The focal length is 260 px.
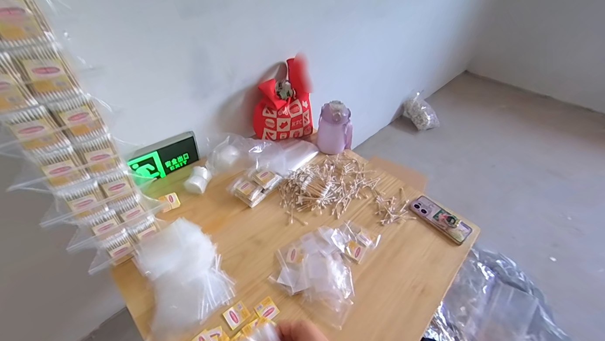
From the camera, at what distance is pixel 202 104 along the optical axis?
2.697ft

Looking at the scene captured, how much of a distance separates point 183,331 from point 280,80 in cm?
81.8

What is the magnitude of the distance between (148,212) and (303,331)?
0.427 meters

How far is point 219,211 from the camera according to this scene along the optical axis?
2.296ft

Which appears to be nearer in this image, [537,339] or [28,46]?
[28,46]

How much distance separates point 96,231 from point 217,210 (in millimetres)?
261

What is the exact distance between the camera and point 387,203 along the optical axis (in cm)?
75.9

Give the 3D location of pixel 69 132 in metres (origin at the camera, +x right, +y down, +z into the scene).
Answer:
(-0.380, -0.061, 0.417)

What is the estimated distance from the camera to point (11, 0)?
1.017 ft

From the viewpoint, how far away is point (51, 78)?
371 mm

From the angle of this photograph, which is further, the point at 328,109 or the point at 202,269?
the point at 328,109

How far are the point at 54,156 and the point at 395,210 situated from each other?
76.0 centimetres

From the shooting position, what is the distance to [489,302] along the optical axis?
3.219 feet

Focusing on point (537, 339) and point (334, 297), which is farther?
point (537, 339)

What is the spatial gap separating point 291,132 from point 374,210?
39.5 cm

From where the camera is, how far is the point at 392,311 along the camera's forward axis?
21.41 inches

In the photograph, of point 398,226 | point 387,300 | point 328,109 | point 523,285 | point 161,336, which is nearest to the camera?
point 161,336

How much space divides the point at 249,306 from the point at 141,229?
0.983ft

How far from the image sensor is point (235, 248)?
632 millimetres

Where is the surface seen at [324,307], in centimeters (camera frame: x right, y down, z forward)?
(4.7, 28.7, 53.8)

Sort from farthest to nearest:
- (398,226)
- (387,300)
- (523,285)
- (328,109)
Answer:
(523,285) → (328,109) → (398,226) → (387,300)

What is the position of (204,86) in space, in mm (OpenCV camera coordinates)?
(-309, -265, 812)

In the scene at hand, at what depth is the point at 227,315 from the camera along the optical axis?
52.3cm
